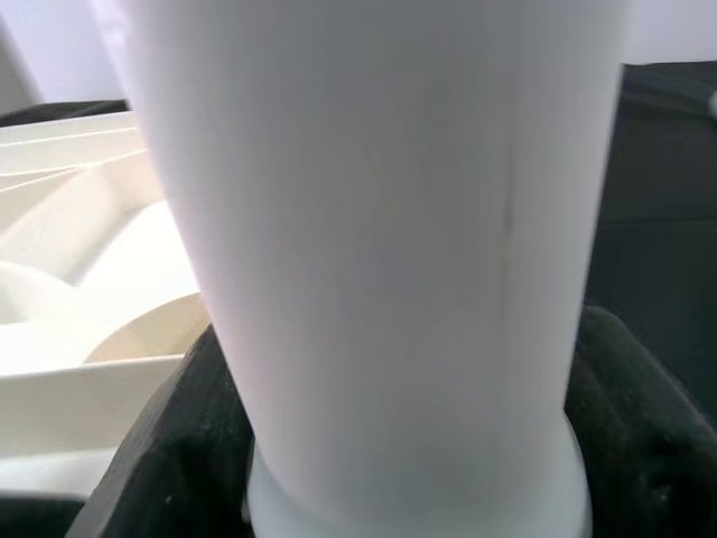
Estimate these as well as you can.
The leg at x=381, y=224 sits 2 in from the camera.
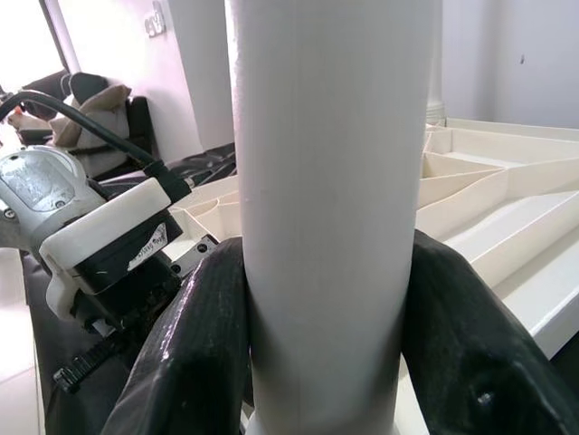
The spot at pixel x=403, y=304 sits 3 in from the camera.
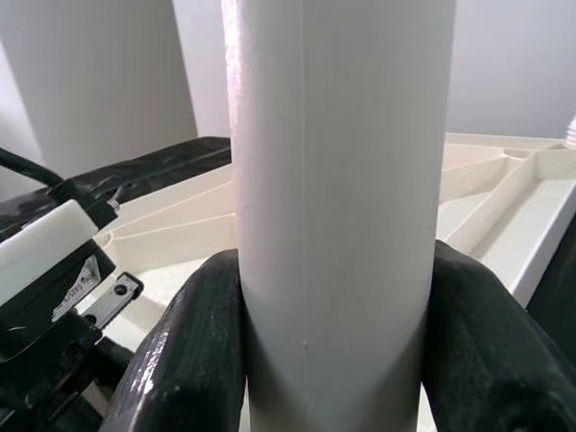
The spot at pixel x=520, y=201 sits 15 in from the camera.
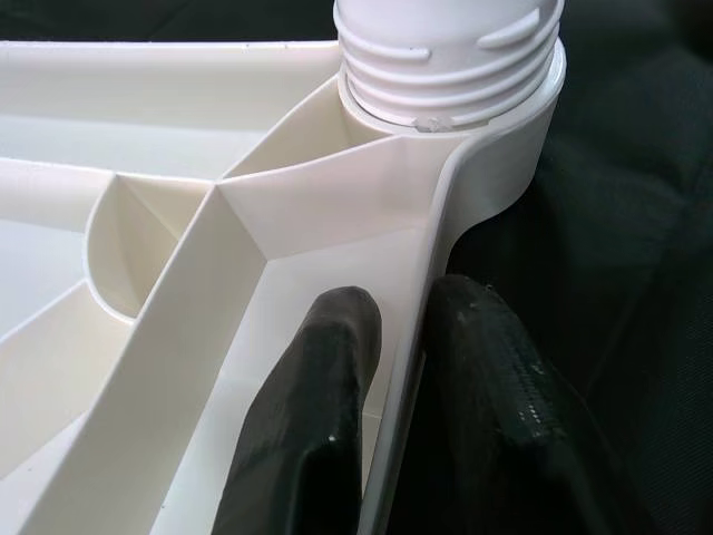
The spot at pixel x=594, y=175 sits 5 in from the camera.
